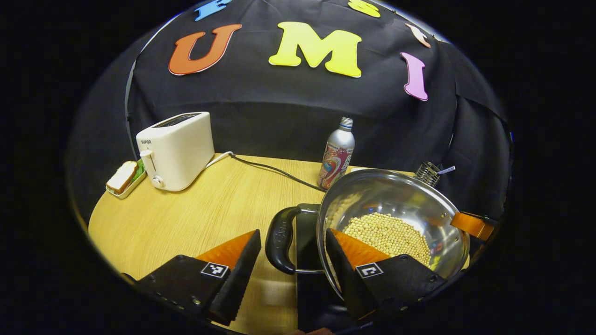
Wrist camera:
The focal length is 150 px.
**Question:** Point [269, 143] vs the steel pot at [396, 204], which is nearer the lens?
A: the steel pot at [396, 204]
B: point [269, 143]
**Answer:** A: the steel pot at [396, 204]

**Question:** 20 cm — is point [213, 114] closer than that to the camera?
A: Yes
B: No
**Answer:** B: No

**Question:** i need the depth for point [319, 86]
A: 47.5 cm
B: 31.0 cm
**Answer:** A: 47.5 cm

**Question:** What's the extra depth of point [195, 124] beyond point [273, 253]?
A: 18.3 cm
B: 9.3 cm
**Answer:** A: 18.3 cm

